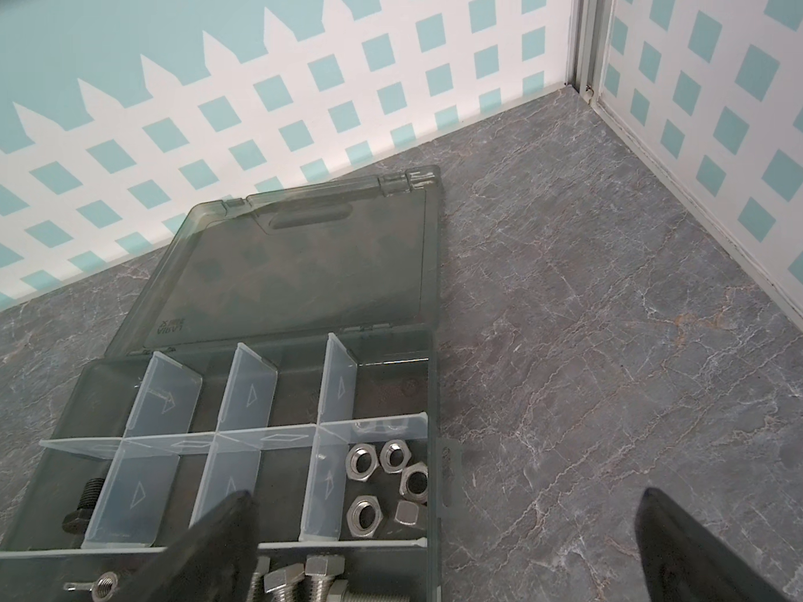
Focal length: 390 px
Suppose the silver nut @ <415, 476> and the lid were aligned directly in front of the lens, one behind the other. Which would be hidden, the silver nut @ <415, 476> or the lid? the lid
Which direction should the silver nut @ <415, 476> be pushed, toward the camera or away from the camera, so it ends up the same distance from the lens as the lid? away from the camera
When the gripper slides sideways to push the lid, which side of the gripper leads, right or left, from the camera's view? left
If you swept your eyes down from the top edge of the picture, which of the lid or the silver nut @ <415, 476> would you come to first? the lid
